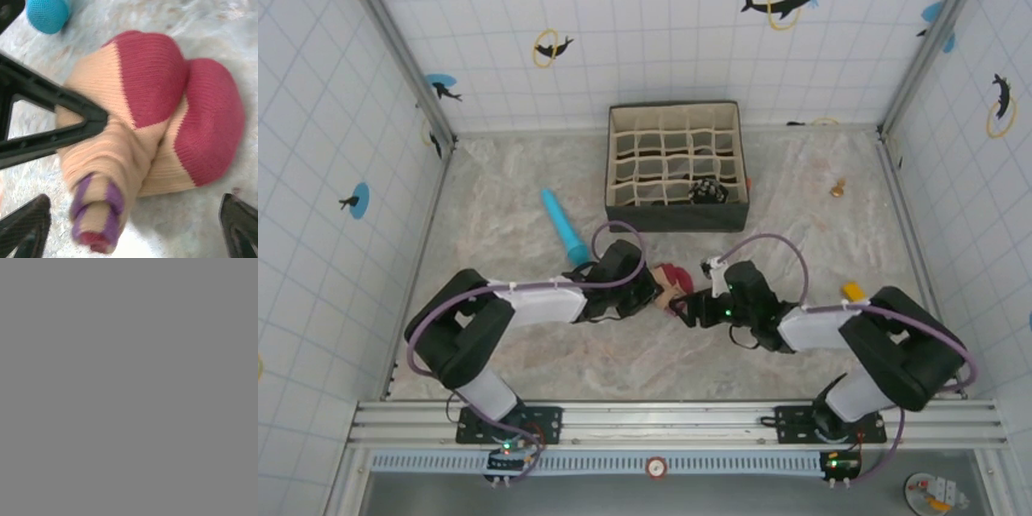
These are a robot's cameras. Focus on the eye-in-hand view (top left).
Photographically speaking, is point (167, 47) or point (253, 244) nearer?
point (253, 244)

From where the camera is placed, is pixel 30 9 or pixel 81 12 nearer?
pixel 30 9

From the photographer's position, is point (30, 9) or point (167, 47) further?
point (30, 9)

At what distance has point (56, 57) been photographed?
0.256m

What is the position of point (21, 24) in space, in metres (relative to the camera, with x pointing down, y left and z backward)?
(-0.183, 0.189, -0.368)

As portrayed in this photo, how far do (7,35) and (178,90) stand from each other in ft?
1.336

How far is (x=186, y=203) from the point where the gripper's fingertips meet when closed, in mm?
37

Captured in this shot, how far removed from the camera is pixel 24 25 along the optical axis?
35.9 cm

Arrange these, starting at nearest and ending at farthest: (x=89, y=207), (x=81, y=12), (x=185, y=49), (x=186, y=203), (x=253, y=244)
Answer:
(x=253, y=244)
(x=89, y=207)
(x=186, y=203)
(x=185, y=49)
(x=81, y=12)

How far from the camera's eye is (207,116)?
0.103m

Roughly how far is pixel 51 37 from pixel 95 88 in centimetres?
21.1

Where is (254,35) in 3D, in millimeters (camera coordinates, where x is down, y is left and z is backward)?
(-58, -77, -127)

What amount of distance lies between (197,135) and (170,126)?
1.7 cm

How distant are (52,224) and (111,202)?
0.105 m

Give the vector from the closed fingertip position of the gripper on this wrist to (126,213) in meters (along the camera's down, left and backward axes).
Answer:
(0.005, 0.004, -0.004)

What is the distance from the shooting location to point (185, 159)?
0.107 metres

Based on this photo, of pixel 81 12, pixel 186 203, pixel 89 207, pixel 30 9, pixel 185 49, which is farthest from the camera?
pixel 81 12

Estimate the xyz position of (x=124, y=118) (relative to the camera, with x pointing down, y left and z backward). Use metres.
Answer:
(-0.006, 0.003, -0.118)

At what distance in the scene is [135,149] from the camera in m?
0.113

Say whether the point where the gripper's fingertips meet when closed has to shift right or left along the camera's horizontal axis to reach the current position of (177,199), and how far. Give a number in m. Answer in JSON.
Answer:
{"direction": "right", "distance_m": 0.025}

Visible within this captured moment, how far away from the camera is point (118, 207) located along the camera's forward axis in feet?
0.301

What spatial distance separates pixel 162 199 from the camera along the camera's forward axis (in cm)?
12.6

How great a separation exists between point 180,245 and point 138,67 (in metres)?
0.097

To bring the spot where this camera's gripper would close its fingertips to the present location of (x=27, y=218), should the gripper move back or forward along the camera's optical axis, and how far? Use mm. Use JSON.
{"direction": "back", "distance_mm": 19}

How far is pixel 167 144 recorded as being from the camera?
114 millimetres

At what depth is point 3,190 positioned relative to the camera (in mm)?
226

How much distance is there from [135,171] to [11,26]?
42.5 cm
